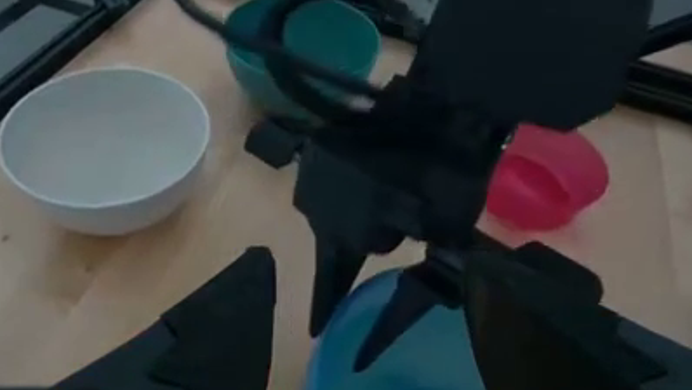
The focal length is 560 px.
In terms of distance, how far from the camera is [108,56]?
0.576m

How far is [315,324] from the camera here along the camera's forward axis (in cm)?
30.3

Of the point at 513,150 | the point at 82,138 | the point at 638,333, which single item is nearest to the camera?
the point at 638,333

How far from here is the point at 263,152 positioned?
29.1cm

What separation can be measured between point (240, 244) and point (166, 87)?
0.467 feet

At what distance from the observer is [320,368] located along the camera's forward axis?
0.985ft

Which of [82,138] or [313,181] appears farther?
[82,138]

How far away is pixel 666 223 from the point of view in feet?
1.739

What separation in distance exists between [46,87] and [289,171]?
0.681 feet

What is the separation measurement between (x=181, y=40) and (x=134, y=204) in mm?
301

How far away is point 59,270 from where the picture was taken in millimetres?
404

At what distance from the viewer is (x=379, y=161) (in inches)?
8.18

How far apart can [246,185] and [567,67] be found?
35.3 centimetres

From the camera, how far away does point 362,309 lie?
1.008 ft

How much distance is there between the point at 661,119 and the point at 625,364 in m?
0.667

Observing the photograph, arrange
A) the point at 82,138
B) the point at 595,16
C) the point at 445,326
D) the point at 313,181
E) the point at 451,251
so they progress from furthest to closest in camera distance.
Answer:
the point at 82,138 → the point at 445,326 → the point at 451,251 → the point at 313,181 → the point at 595,16

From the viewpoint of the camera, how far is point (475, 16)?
167 mm

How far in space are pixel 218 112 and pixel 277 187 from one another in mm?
112

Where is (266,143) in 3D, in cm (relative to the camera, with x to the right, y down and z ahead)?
(-4.1, -2.7, 28.8)

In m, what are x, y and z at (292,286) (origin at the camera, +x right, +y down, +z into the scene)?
(-0.040, 0.068, 0.426)

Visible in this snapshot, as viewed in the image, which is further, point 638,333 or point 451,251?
point 451,251

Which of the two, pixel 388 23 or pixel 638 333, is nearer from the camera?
pixel 638 333

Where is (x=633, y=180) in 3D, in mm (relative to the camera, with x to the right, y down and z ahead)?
(283, -15, 563)
